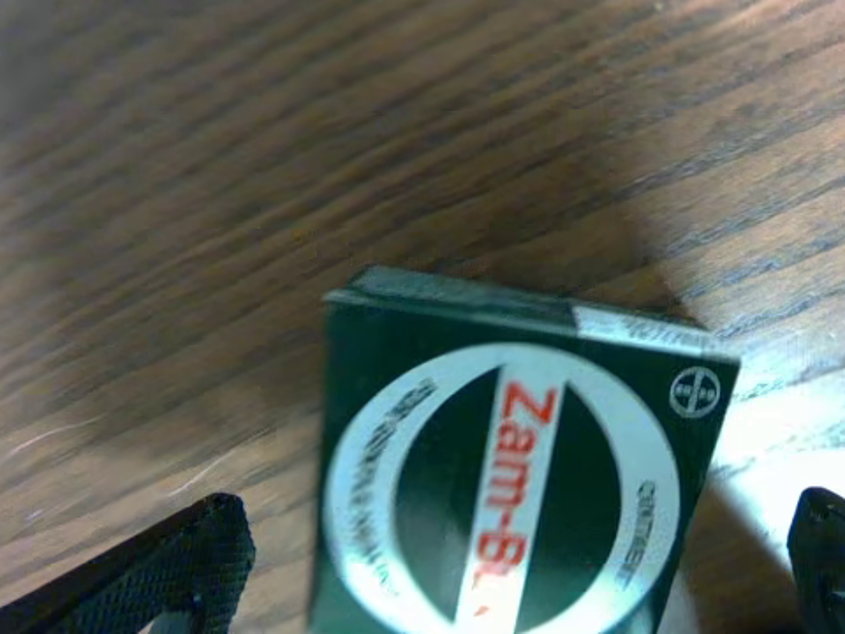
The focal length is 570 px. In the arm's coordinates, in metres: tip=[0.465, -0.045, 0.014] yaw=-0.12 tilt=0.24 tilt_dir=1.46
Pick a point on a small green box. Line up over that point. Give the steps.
Small green box: at (527, 405)
Going straight down, the gripper lands at: (500, 520)
Error right in the image ≈ 0.003 m
Error up in the image ≈ 0.023 m
Image right, in the arm's axes = (cos(yaw), sin(yaw)) = (cos(-0.12), sin(-0.12)) = (0.993, -0.120)
Image up, in the arm's axes = (-sin(yaw), cos(yaw)) = (0.120, 0.993)
Move = error right × image right + error up × image up = 0.003 × (0.993, -0.120) + 0.023 × (0.120, 0.993) = (0.006, 0.022) m
New position = tip + move = (0.465, -0.045) + (0.006, 0.022) = (0.471, -0.023) m
Length of the move = √(0.006² + 0.022²) = 0.023 m
Lined up before the move (within 0.02 m)? 0.023 ≥ 0.02, so no
